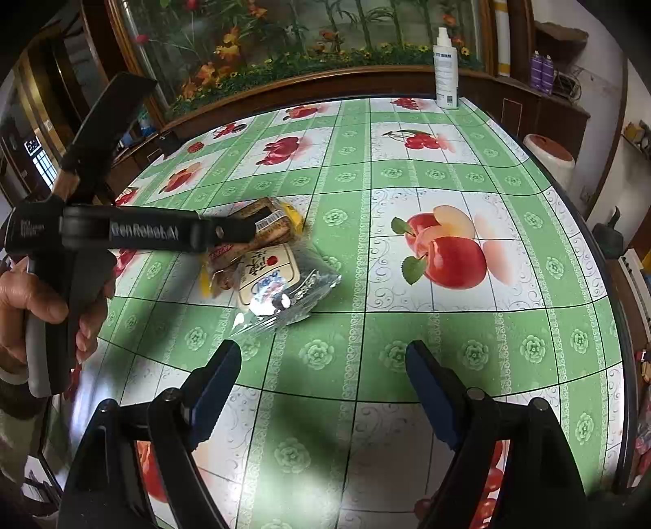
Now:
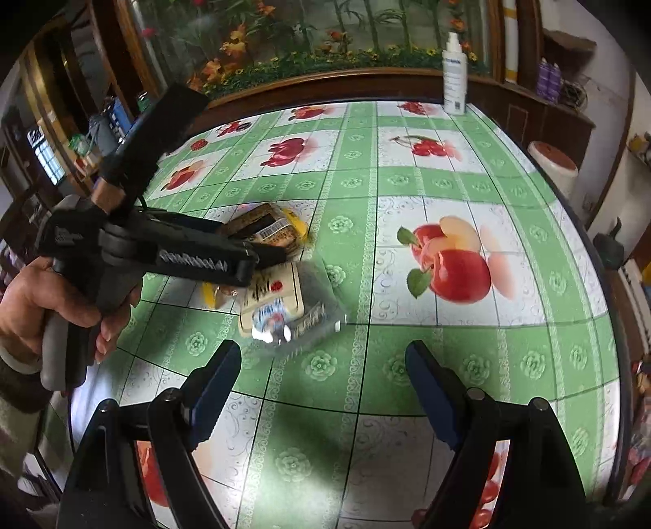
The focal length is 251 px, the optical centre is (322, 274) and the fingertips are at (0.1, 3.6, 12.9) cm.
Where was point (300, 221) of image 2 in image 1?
[296, 213]
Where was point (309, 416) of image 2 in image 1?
[307, 405]
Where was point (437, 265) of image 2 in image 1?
[432, 253]
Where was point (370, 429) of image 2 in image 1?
[368, 416]
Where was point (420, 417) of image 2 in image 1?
[419, 404]
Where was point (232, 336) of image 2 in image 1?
[230, 332]
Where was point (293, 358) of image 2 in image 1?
[290, 348]
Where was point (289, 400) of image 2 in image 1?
[287, 389]
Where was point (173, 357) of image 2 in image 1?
[172, 353]
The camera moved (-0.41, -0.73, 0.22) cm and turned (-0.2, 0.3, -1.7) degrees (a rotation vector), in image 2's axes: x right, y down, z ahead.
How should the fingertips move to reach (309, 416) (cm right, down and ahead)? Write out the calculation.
In image 1: (307, 405)
Lens distortion: too large to triangulate
Estimated depth: about 13.2 cm
Right of the camera: about -0.8 cm
Down from the camera: about 8.4 cm
From the fingertips = (right, down, depth) - fingertips = (-0.8, 8.4, 13.2) - (0.1, 3.6, 12.9) = (-0.9, 4.8, 0.3) cm
Between the fingers? no
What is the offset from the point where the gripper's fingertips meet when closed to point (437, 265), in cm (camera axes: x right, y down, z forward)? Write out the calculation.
In image 1: (432, 253)
Lens distortion: small
With the camera's turn undone = (432, 253) rotated by (0.2, -0.3, 1.7) degrees = (431, 255)
Parallax in y = 255 - 265 = -10 px
Pixels from centre = 255 - 274 = -19 px
Depth = (focal length * move down - pixels from centre * move ahead) / parallax = (251 * (-0.73) - (-19) * 0.22) / (-10) = (-183.23 - (-4.18)) / (-10) = -179.05 / (-10) = 17.9 cm
Right of the camera: about 8.9 cm
Down from the camera: about -0.7 cm
From the fingertips = (right, down, depth) - fingertips = (8.9, -0.7, 17.9) - (0.1, 3.6, 12.9) = (8.8, -4.3, 5.0) cm
Between the fingers? no
